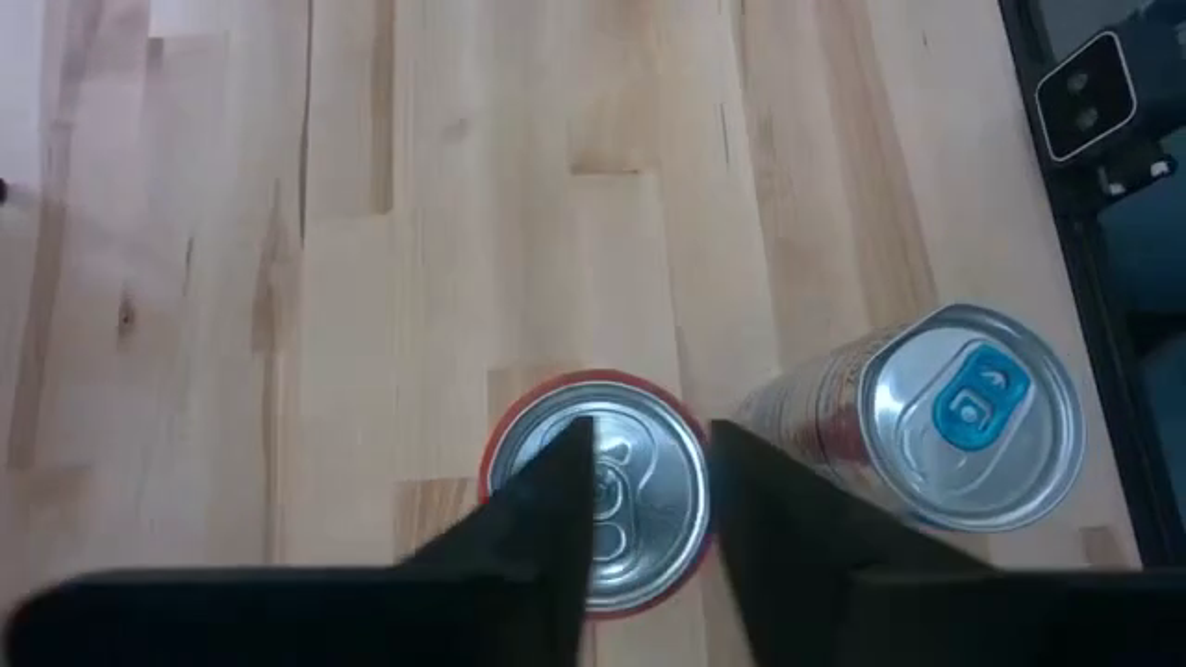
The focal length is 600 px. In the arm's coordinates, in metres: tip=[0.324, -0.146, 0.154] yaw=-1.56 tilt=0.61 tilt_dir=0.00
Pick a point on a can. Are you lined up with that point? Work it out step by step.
Can: pixel (933, 415)
Spot straight below the gripper: (640, 457)
Gap right in the image ≈ 0.066 m
Gap up in the image ≈ 0.008 m
Image right, in the arm's axes = (cos(yaw), sin(yaw)) = (cos(-1.56), sin(-1.56)) = (0.011, -1.000)
Image up, in the arm's axes = (-sin(yaw), cos(yaw)) = (1.000, 0.011)
Move = gap right · image right + gap up · image up = 0.066 · (0.011, -1.000) + 0.008 · (1.000, 0.011) = (0.009, -0.066) m
New position = tip + move = (0.324, -0.146) + (0.009, -0.066) = (0.333, -0.212) m
Length of the move = √(0.009² + (-0.066)²) = 0.067 m
Lined up (within 0.02 m)? 0.067 ≥ 0.02, so no
